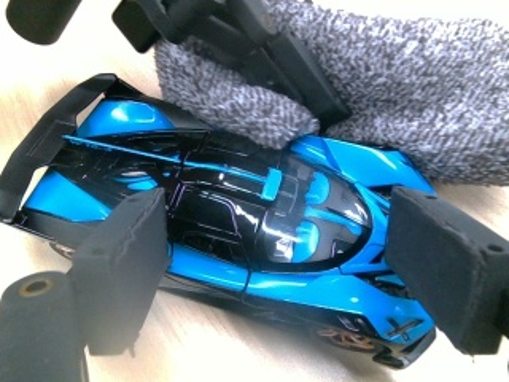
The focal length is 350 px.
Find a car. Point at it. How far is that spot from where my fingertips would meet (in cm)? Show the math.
Where the fingertips would meet: pixel (273, 210), depth ≈ 11.2 cm
Car: pixel (277, 212), depth ≈ 10.2 cm
Forward = object depth − fingertip depth = 10.2 − 11.2 = -1.0 cm
Right of the fingertips ≈ 0.0 cm
Down from the fingertips ≈ 0.0 cm
Straight-line distance = √(forward² + right² + down²) = √((-1.0)² + 0.0² + 0.0²) = 1.0 cm
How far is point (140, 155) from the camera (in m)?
0.116
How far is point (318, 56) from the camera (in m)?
0.119
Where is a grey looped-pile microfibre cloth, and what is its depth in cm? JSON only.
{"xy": [439, 81], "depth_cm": 11.3}
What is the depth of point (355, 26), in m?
0.115
